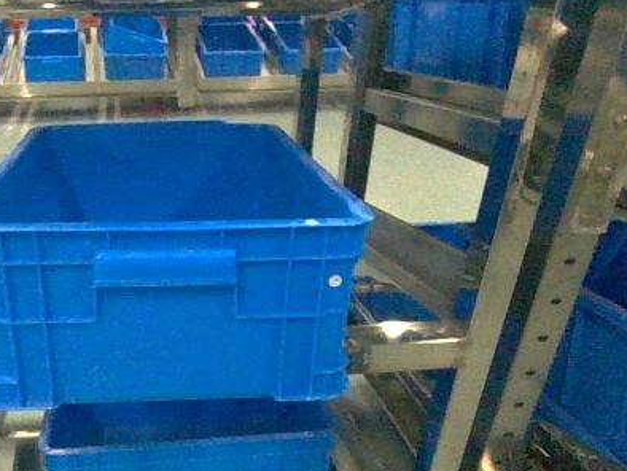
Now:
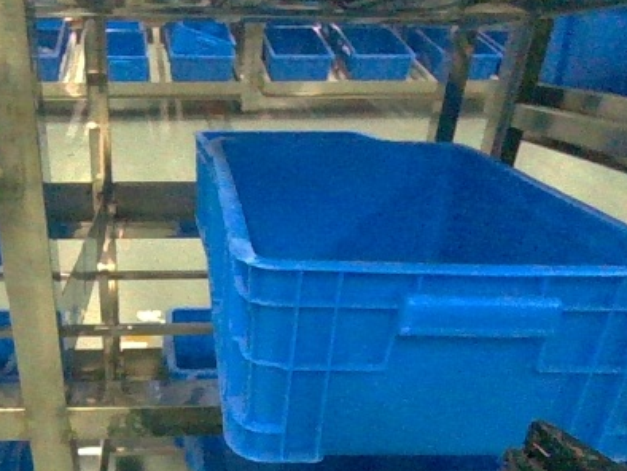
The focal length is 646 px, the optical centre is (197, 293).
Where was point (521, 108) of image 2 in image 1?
[368, 93]
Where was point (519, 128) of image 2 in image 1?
[369, 111]
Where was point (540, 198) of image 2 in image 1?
[304, 169]
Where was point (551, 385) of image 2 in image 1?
[255, 331]
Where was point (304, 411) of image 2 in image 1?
[34, 362]
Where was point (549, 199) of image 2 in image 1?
[308, 170]
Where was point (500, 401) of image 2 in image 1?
[212, 347]
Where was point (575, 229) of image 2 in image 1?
[317, 195]
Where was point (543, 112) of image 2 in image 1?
[383, 95]
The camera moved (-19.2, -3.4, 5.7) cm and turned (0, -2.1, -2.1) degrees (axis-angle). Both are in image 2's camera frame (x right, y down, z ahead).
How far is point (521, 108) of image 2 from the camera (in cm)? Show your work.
Same point in image 1: (368, 93)
Lens distortion: small
With the camera's turn undone = (368, 93) rotated by (0, 2.1, 2.1) degrees = (401, 98)
Disparity in x = 401 - 521 = -120 px
Pixels from centre = 401 - 197 = 204 px
Depth = (focal length * move right - pixels from centre * move ahead) / disparity = (646 * (-19.2) - 204 * 5.7) / (-120) = (-12403.2 - 1162.8) / (-120) = -13566 / (-120) = 113.0 cm
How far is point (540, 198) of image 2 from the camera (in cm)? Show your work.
Same point in image 1: (304, 169)
Lens distortion: small
With the camera's turn undone = (304, 169) rotated by (0, 2.1, 2.1) degrees = (333, 173)
Disparity in x = 333 - 540 = -207 px
Pixels from centre = 333 - 197 = 136 px
Depth = (focal length * move right - pixels from centre * move ahead) / disparity = (646 * (-19.2) - 136 * 5.7) / (-207) = (-12403.2 - 775.2) / (-207) = -13178.4 / (-207) = 63.7 cm
